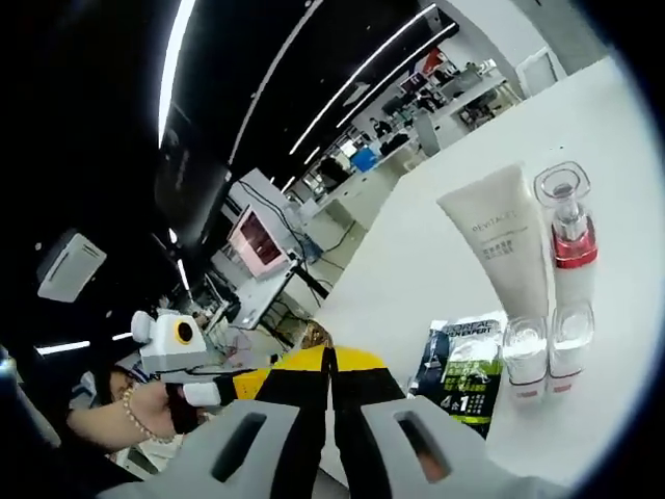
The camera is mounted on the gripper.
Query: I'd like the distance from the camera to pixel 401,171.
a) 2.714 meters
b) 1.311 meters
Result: a)
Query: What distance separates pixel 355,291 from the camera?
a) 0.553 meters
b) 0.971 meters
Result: a)
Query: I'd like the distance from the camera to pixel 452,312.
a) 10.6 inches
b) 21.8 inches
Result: a)
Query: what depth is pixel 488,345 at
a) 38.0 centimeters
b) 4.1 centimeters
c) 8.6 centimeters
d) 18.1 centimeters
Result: d)
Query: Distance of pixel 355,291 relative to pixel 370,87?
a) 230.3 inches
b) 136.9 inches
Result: a)
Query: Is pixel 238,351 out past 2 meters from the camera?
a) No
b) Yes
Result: a)
